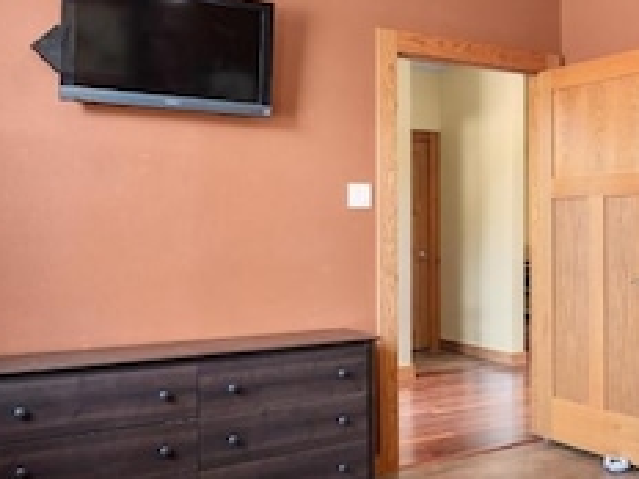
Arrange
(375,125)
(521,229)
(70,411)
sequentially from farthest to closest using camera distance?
1. (521,229)
2. (375,125)
3. (70,411)

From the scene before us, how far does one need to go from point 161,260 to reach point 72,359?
1.82ft

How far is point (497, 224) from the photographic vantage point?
6.91 m

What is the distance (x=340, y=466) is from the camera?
137 inches

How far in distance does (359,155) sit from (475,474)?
166cm

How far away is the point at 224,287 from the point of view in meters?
3.70

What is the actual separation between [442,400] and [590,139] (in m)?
2.29

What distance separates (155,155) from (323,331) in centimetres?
105

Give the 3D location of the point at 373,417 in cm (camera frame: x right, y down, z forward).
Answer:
(26, 78, 353)

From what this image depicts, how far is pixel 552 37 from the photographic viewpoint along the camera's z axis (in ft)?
14.4

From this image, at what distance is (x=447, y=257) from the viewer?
7677 millimetres

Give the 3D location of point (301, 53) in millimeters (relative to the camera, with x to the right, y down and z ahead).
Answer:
(-48, -863, 3825)

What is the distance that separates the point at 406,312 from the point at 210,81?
3798 mm

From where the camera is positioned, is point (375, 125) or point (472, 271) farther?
point (472, 271)

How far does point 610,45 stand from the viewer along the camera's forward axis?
4042mm

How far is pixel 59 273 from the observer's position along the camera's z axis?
3467mm

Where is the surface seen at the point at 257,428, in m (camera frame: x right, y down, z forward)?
(-0.21, 0.76, 3.35)

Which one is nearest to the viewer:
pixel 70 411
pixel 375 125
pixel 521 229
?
pixel 70 411

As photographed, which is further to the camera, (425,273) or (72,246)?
(425,273)

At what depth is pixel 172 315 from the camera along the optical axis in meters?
3.62

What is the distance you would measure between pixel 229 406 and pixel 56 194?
1.07 metres

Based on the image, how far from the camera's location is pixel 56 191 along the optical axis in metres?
3.47
